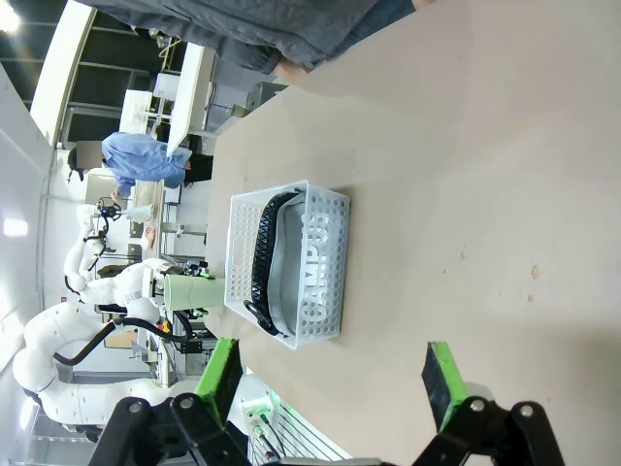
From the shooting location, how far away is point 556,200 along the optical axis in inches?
9.24

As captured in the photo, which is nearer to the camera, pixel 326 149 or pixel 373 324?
pixel 373 324

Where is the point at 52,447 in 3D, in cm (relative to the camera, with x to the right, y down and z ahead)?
(-314.8, 252.5, 288.6)

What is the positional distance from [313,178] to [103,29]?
5.554 metres

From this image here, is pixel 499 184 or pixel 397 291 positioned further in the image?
pixel 397 291

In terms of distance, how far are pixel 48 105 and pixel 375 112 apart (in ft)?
17.082

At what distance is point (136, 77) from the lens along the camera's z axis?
4396 mm

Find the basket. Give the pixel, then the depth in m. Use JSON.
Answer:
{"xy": [329, 259], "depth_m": 0.459}

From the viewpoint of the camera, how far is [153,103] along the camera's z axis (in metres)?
3.993

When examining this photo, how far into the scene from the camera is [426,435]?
12.83 inches

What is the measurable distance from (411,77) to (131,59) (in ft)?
17.819

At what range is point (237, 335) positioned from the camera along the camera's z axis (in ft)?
2.629

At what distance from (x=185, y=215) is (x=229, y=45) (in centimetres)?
396.8

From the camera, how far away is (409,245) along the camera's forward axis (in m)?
0.375

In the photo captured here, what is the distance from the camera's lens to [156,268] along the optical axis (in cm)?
88.5

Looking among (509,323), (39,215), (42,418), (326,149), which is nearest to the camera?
(509,323)

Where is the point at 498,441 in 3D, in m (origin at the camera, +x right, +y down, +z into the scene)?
(0.057, 0.061, 0.083)

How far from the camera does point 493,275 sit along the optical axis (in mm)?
284
